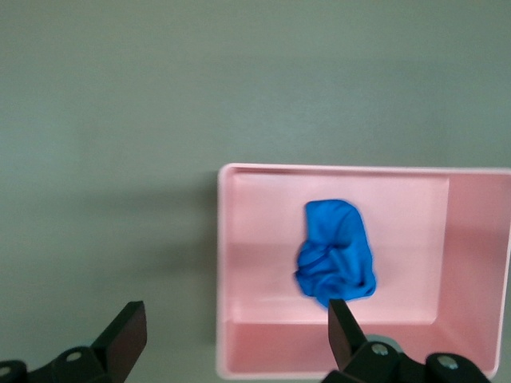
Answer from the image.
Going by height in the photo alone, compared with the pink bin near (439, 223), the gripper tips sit lower.
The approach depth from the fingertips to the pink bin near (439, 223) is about 26 cm.
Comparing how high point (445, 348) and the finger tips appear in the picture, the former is lower.
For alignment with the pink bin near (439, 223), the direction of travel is right.
